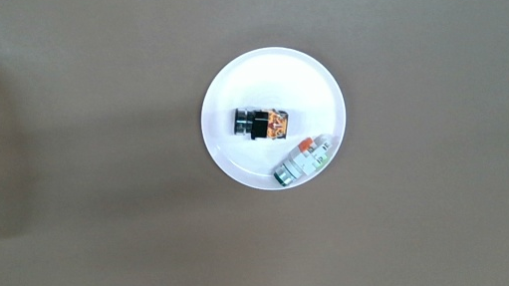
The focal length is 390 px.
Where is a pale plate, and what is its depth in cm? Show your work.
Position in the image: (269, 78)
Opposite edges: (201, 118), (345, 118)
Apparent span = 345 - 201 = 144 px
True span ≈ 18.5 cm
Depth = focal length · true span / apparent span = 390 · 18.5 / 144 = 50.1 cm
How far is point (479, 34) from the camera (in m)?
0.476
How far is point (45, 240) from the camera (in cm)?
56.7
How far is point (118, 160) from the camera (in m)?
0.532
